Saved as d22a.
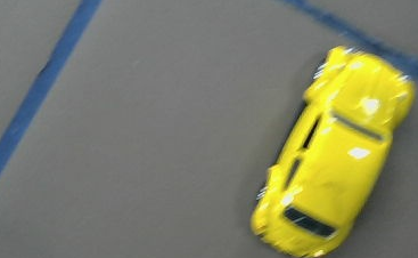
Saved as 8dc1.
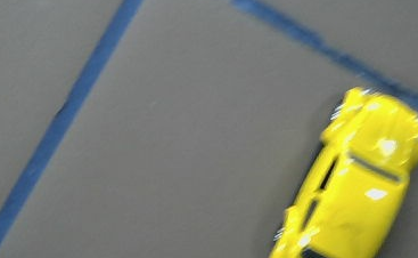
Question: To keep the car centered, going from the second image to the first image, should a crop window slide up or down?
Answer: Up

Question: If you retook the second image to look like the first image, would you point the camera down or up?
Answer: Down

